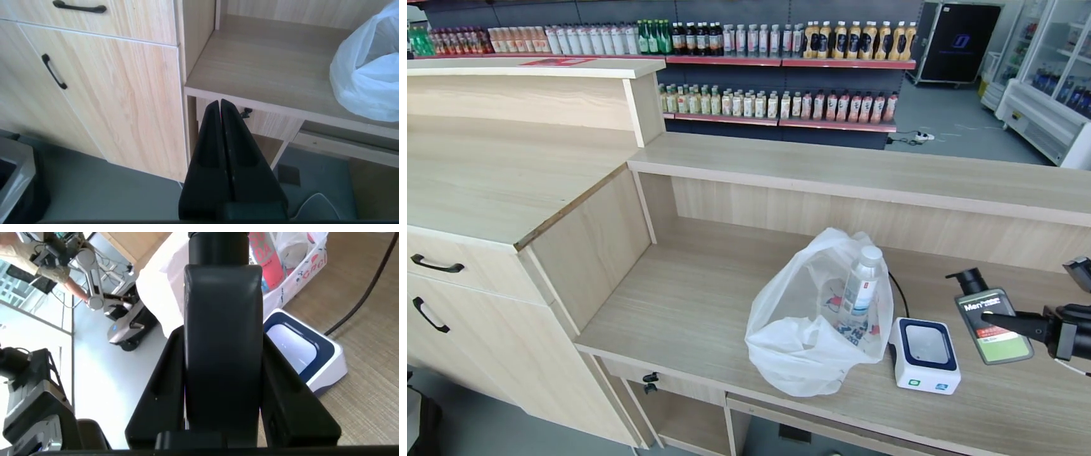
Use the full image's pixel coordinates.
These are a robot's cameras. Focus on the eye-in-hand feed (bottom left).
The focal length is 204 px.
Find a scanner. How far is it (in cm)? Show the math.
Position in the image: (306, 353)
Edges: (272, 311), (338, 381)
Size in pixels = √((338 − 272)² + (381 − 311)²) = 96 px
Physical size ≈ 11.2 cm
Distance from the camera = focal length × physical size / size in pixels = 204 × 11.2 / 96 = 23.8 cm
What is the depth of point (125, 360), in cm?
165.9
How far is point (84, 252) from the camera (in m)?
1.216
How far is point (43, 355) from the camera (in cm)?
63.0
